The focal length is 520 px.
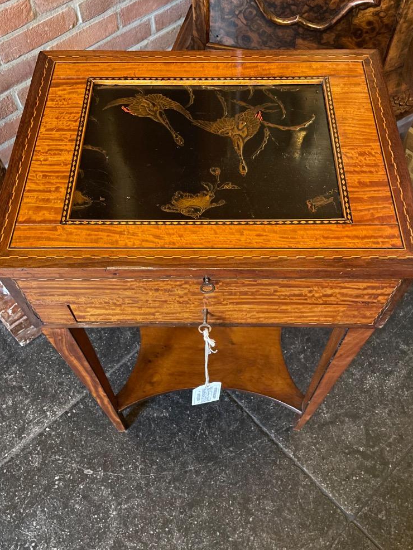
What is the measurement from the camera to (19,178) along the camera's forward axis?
0.79 m

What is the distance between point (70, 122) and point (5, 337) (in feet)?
2.48

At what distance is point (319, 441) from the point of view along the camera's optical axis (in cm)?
126

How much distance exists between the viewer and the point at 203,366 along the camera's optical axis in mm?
1237

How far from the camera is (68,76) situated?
3.01 ft

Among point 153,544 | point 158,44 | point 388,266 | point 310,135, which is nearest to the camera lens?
point 388,266

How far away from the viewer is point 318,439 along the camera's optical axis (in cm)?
126

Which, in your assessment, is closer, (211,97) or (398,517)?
(211,97)

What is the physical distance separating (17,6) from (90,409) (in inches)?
38.6

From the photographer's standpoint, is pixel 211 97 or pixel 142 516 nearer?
pixel 211 97

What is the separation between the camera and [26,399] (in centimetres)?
131

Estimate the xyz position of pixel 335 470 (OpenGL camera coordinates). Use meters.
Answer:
(0.30, -0.45, -1.22)

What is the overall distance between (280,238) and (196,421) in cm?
70

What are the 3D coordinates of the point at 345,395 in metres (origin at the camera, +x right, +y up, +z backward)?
(0.35, -0.30, -1.32)

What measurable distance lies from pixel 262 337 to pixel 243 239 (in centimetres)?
61

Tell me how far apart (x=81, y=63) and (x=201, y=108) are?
0.80 feet

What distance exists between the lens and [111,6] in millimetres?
1398

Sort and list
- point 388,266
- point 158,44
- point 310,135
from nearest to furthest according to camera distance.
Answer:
point 388,266
point 310,135
point 158,44

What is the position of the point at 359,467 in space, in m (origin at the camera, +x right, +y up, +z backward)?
(0.35, -0.44, -1.22)

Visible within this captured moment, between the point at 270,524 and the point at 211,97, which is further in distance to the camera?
the point at 270,524

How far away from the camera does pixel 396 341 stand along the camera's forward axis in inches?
54.9

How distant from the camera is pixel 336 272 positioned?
72 centimetres

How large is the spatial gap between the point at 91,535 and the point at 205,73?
3.22 ft
